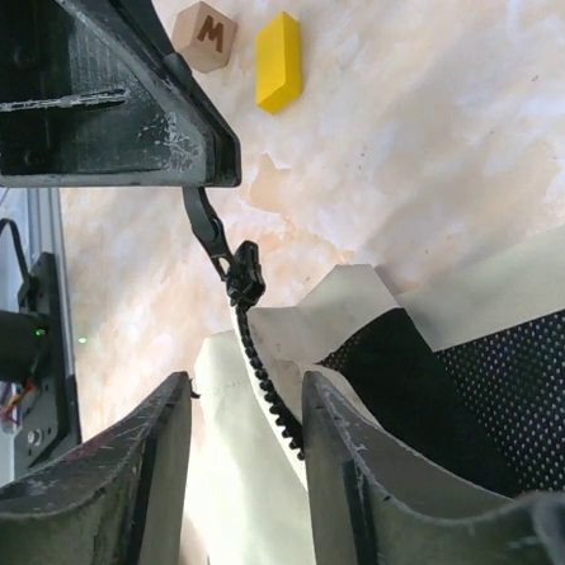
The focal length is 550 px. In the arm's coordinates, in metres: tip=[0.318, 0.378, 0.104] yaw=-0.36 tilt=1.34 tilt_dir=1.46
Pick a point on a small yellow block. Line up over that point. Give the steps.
Small yellow block: at (278, 60)
Going straight down, the gripper lands at: (279, 390)
Gap right in the picture: about -0.053 m
Gap up in the picture: about 0.201 m
Picture right, in the arm's axes = (cos(yaw), sin(yaw)) = (cos(-0.36), sin(-0.36)) = (0.936, -0.352)
Picture up, in the arm's axes = (-sin(yaw), cos(yaw)) = (0.352, 0.936)
Move = gap right * picture right + gap up * picture up = -0.053 * (0.936, -0.352) + 0.201 * (0.352, 0.936) = (0.021, 0.207) m
Target = tip + move = (0.318, 0.378) + (0.021, 0.207) = (0.339, 0.585) m
Length of the move = sqrt(0.021^2 + 0.207^2) = 0.208 m
Lined up before the move (within 0.02 m)? 0.208 >= 0.02, so no
